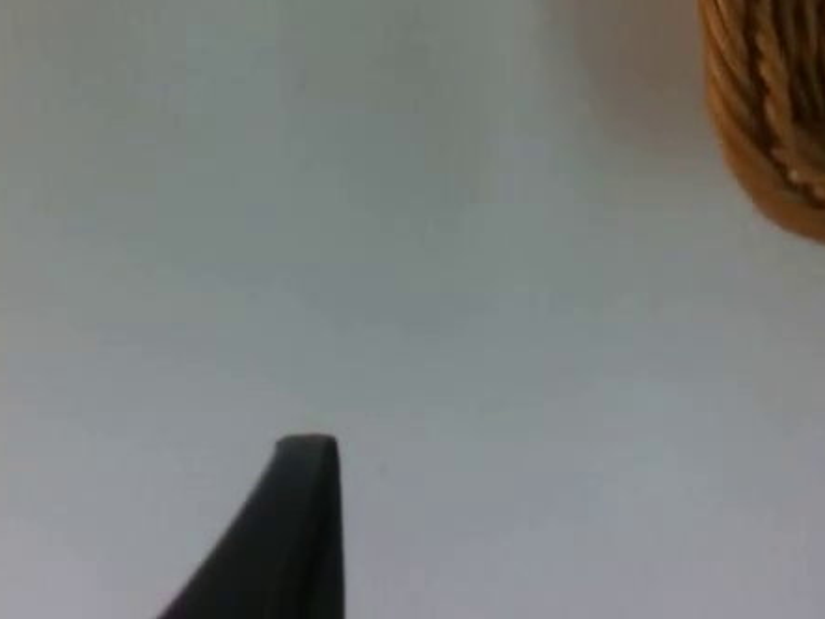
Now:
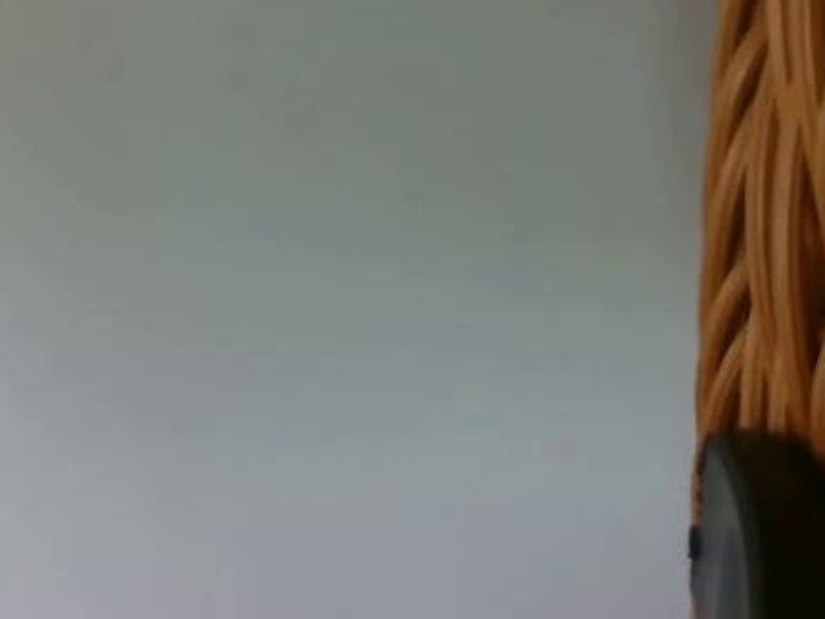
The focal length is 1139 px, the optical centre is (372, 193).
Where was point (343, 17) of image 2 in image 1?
[719, 217]
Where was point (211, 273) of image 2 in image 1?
[561, 457]
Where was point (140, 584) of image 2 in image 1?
out of view
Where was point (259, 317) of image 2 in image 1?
[605, 513]
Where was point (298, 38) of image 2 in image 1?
[673, 232]
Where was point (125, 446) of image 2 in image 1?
out of view
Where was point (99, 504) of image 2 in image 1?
out of view
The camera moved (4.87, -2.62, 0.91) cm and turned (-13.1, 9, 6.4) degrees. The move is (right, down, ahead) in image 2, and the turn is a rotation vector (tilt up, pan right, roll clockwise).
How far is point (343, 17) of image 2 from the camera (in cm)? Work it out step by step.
In image 1: (719, 217)
Lens distortion: small
Corrected for the turn = (719, 217) rotated by (13.1, -9, -6.4) degrees = (523, -72)
Parallax in x = 523 - 343 = 180 px
Pixels from centre = 523 - 372 = 151 px
Depth = (focal length · move right - pixels from centre · move ahead) / parallax = (1139 · 4.87 - 151 · 0.91) / 180 = (5546.93 - 137.41) / 180 = 5409.52 / 180 = 30.1 cm
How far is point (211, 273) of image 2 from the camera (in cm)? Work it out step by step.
In image 1: (561, 457)
Lens distortion: small
Corrected for the turn = (561, 457) rotated by (13.1, -9, -6.4) degrees = (390, 178)
Parallax in x = 390 - 211 = 179 px
Pixels from centre = 390 - 372 = 18 px
Depth = (focal length · move right - pixels from centre · move ahead) / parallax = (1139 · 4.87 - 18 · 0.91) / 179 = (5546.93 - 16.38) / 179 = 5530.55 / 179 = 30.9 cm
